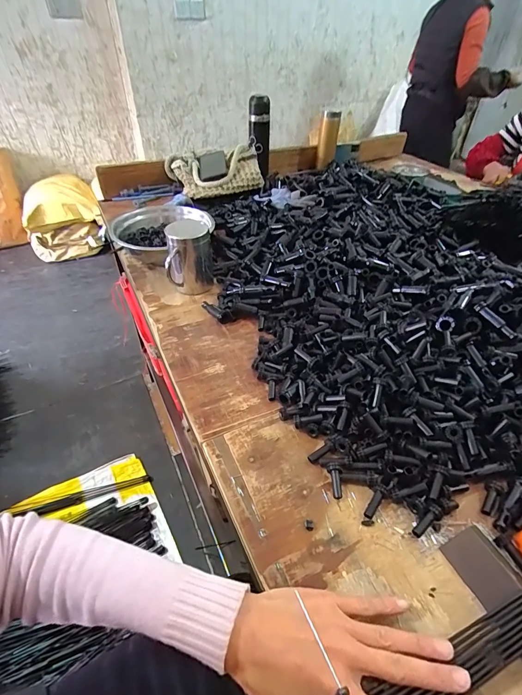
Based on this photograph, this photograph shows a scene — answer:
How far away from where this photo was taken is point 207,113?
7.671 feet

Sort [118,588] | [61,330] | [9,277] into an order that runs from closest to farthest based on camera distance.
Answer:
1. [118,588]
2. [61,330]
3. [9,277]

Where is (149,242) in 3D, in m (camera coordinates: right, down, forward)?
(-0.243, -0.230, 0.782)

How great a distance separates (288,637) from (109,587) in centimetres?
15.5

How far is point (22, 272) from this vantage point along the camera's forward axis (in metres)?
2.013

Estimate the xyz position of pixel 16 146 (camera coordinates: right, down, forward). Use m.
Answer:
(-1.447, -1.189, 2.119)

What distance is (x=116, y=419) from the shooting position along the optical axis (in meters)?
1.330

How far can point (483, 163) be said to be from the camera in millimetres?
1311

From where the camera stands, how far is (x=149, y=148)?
7.513ft

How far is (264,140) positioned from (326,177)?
0.914ft

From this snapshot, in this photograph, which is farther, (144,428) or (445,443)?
(144,428)

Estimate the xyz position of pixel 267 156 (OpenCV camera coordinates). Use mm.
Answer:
(21, -605, 1130)

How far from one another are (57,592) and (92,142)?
277.3 centimetres

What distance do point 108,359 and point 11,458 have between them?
19.19 inches

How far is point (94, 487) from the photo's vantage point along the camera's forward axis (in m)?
1.148

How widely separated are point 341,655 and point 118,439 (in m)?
1.146

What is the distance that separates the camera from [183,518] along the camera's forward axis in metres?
1.105

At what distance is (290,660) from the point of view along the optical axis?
11.04 inches

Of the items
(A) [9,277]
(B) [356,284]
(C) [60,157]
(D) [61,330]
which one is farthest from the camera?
(C) [60,157]

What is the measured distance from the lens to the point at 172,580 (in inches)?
12.28

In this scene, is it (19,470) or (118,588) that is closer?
(118,588)

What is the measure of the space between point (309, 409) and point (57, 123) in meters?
2.521

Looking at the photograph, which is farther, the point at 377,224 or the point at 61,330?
the point at 61,330
